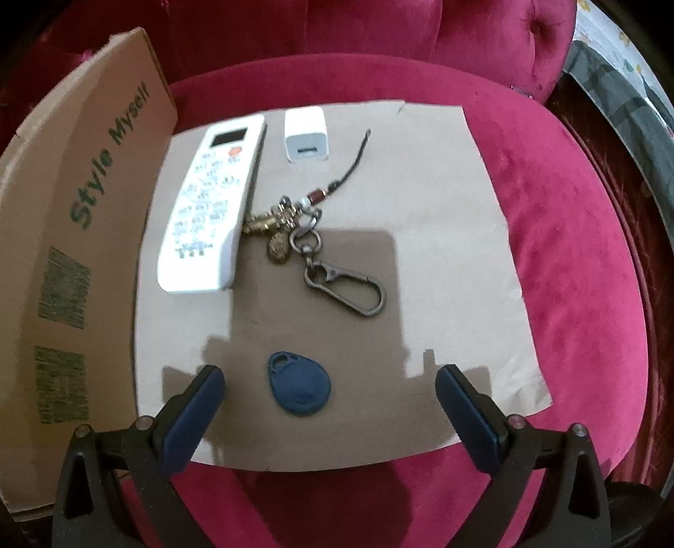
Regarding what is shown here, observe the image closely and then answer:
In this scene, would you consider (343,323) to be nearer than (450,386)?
No

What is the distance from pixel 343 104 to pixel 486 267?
0.17m

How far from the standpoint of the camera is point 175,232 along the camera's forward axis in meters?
0.12

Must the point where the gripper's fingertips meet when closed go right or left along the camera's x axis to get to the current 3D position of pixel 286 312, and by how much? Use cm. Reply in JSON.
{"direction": "left", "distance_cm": 2.5}

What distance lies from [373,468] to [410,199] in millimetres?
159

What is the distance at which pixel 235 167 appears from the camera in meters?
0.14

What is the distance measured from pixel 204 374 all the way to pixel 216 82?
302 mm

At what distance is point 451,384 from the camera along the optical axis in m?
0.09

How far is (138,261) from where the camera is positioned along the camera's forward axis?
13.9 cm

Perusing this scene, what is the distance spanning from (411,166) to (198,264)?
0.15m

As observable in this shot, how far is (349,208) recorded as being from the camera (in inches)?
5.93

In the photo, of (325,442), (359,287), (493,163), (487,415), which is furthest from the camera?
(493,163)

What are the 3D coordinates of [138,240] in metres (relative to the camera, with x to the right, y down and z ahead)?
(-0.130, -0.035, 0.137)

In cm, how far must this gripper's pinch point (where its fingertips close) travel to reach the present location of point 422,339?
4.9

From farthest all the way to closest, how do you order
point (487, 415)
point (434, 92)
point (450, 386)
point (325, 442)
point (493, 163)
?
1. point (434, 92)
2. point (493, 163)
3. point (325, 442)
4. point (450, 386)
5. point (487, 415)

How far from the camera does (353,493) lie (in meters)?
0.11

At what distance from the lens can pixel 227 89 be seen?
193 mm

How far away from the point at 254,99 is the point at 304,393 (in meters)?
0.24

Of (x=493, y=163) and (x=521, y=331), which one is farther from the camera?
(x=493, y=163)

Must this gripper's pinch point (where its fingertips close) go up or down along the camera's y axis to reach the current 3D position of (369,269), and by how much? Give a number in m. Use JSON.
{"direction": "up", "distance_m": 0.049}

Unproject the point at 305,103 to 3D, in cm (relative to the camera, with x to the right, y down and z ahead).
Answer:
(-2.3, -16.1, 17.9)

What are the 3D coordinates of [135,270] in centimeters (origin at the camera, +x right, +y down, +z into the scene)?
(-12.8, -1.4, 13.5)

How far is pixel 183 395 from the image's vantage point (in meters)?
0.08

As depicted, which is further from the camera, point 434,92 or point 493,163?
point 434,92

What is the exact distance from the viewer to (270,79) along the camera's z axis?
0.20 m

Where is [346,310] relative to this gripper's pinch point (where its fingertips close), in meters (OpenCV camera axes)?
(0.007, -0.027, 0.006)

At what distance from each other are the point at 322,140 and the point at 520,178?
0.17 metres
